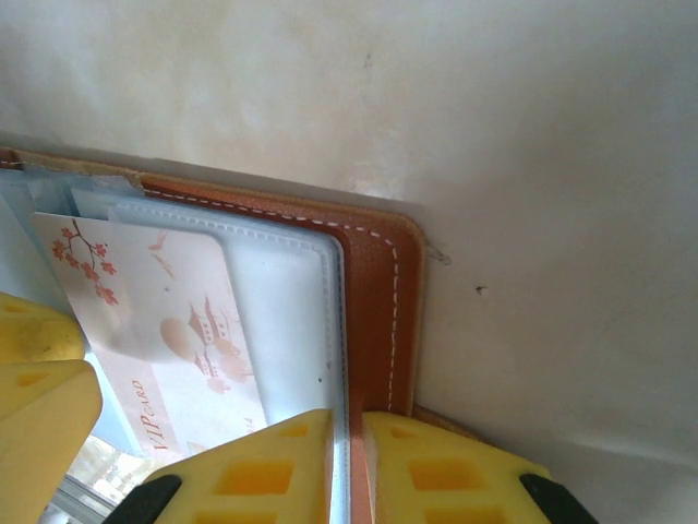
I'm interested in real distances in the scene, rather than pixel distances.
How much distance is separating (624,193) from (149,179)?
0.271 ft

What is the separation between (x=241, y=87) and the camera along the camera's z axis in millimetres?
69

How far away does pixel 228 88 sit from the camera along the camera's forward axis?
70 mm

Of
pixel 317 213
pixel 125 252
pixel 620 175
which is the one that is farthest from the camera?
pixel 125 252

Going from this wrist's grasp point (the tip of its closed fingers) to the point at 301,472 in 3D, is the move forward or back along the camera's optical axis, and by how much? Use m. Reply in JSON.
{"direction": "back", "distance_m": 0.029}

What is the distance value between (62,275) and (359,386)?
0.083m

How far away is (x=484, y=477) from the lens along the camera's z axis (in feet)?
0.209

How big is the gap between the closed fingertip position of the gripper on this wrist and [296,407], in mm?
14

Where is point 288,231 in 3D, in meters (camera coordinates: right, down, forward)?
(-0.011, -0.006, 0.075)

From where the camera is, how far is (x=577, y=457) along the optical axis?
76 millimetres

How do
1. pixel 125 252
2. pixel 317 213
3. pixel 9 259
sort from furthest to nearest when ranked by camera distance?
pixel 9 259, pixel 125 252, pixel 317 213

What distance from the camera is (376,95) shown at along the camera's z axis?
6.0 centimetres

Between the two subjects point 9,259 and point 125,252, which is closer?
point 125,252

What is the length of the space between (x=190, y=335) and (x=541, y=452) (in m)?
0.079

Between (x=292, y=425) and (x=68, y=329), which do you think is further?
(x=68, y=329)

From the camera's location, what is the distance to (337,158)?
6.8 centimetres

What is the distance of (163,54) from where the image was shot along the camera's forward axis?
0.073 meters

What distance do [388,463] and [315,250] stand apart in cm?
3.6

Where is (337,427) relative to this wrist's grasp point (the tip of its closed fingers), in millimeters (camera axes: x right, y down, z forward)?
(-3, 0, 2)

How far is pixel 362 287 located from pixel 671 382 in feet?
0.158

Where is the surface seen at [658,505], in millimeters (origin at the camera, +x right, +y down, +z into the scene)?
(53, 41, 73)

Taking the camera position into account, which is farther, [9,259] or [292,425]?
[9,259]

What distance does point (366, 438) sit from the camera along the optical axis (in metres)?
0.083

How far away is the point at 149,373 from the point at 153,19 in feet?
0.288

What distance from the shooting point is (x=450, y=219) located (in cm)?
6.4

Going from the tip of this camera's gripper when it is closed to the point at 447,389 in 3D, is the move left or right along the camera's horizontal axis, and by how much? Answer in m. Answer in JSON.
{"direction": "right", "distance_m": 0.018}

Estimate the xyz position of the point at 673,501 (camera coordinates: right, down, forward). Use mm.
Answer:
(54, 39, 71)
